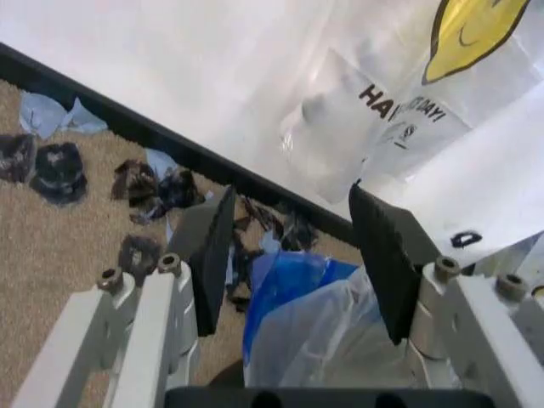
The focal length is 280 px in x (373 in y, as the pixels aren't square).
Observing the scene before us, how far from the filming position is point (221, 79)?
38.5 cm

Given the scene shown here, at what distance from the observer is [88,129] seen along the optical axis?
1.383ft

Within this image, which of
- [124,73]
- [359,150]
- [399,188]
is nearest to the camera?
[359,150]

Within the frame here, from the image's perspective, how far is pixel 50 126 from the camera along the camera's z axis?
1.312 ft

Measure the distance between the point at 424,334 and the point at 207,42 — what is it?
0.352 metres

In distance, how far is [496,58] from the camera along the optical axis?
12.16 inches

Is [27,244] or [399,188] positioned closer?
[27,244]

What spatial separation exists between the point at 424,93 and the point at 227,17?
24.7 cm

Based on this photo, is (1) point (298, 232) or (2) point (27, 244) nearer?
(2) point (27, 244)

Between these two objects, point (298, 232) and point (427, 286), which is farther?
point (298, 232)

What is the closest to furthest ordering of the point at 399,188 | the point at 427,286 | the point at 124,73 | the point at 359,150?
the point at 427,286 → the point at 359,150 → the point at 124,73 → the point at 399,188

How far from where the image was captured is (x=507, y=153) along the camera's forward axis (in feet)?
1.434

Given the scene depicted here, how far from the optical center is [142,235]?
16.20 inches

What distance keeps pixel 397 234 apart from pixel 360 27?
22.1 cm

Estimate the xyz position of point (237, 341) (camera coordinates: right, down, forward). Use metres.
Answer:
(-0.051, 0.159, 0.428)

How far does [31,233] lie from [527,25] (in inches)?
23.78

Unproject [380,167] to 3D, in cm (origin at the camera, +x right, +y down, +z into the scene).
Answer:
(16.9, -4.3, 42.4)

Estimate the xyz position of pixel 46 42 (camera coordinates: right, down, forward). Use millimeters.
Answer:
(-299, -163, 366)

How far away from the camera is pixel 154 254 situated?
0.410 m

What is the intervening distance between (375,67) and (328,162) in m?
0.088

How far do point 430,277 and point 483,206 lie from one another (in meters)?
0.566

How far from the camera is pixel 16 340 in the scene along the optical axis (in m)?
0.312

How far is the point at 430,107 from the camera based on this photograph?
1.145ft
